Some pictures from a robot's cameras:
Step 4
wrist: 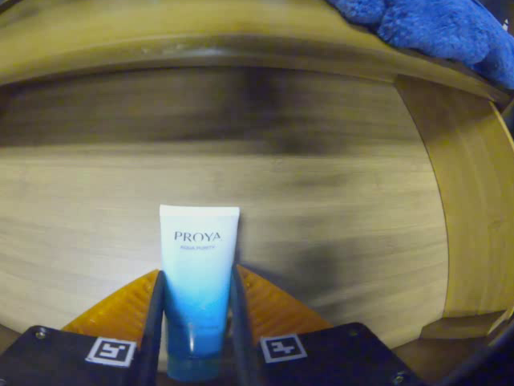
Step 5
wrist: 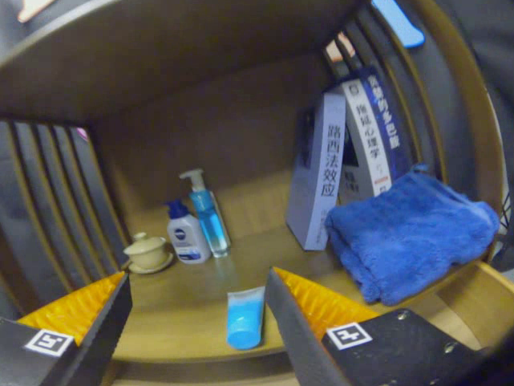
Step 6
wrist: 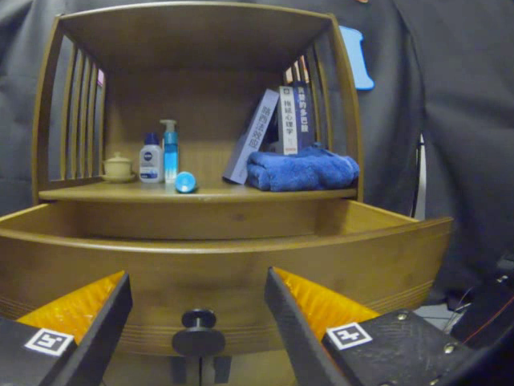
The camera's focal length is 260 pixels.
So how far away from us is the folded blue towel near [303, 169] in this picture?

From where the picture was taken, the folded blue towel near [303, 169] is about 40 cm away.

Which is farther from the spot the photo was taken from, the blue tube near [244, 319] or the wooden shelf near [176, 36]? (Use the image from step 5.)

Looking at the blue tube near [244, 319] and the wooden shelf near [176, 36], the one further back is the wooden shelf.

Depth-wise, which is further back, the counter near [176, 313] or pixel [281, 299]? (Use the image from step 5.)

Between pixel [281, 299] and the counter near [176, 313], the one that lies farther from the camera is the counter near [176, 313].

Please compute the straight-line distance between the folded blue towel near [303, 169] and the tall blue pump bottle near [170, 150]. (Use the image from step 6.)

The segment joining the folded blue towel near [303, 169] and the tall blue pump bottle near [170, 150] has a length of 38 cm.

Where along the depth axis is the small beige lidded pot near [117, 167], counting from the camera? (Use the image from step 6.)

Judging by eye, the small beige lidded pot near [117, 167] is 57 cm from the camera.

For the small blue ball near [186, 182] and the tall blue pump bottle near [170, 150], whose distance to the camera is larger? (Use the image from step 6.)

Between the small blue ball near [186, 182] and the tall blue pump bottle near [170, 150], the one lying at greater depth is the tall blue pump bottle.

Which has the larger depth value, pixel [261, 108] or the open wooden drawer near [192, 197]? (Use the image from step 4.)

From the camera's viewpoint, the farther of pixel [261, 108] and the open wooden drawer near [192, 197] is pixel [261, 108].

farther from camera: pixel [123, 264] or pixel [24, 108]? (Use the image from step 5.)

Checking pixel [123, 264] against pixel [24, 108], the farther from the camera turns out to be pixel [123, 264].

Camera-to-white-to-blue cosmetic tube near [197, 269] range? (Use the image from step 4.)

The white-to-blue cosmetic tube near [197, 269] has a depth from the camera of 14 cm.

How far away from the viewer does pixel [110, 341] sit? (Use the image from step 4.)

The camera's distance to pixel [110, 341] comes out to 6 cm.

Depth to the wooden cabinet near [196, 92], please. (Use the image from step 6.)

The picture puts the wooden cabinet near [196, 92] at a depth of 69 cm.

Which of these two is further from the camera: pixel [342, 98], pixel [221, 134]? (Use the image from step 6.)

Between pixel [342, 98] and pixel [221, 134], the more distant from the lens is pixel [221, 134].

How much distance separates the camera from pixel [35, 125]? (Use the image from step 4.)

Looking through the camera, pixel [35, 125] is about 19 cm away.

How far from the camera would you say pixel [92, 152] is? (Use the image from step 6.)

Looking through the camera, pixel [92, 152] is about 55 cm away.

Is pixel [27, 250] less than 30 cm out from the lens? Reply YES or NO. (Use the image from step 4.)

YES

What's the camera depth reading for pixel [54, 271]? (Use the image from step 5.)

Judging by eye, pixel [54, 271] is 46 cm from the camera.

